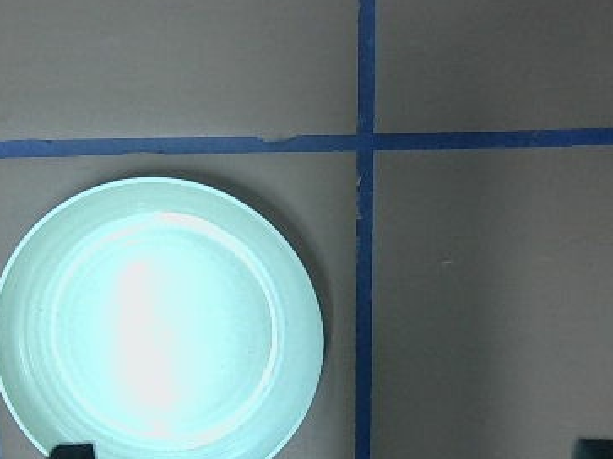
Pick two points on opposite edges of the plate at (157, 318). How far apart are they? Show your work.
Physical span ≈ 19.6 cm
Edges: (16, 250), (299, 422)
Apparent span = √((299 - 16)² + (422 - 250)²) = 331 px
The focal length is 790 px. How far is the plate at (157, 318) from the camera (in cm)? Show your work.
Distance from the camera = focal length × physical span / apparent span = 790 × 19.6 / 331 = 46.8 cm
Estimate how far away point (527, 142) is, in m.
0.465
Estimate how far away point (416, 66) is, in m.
0.457
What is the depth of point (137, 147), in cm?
46.7
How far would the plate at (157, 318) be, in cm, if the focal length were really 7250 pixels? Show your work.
Distance from the camera = focal length × physical span / apparent span = 7250 × 19.6 / 331 = 429.3 cm
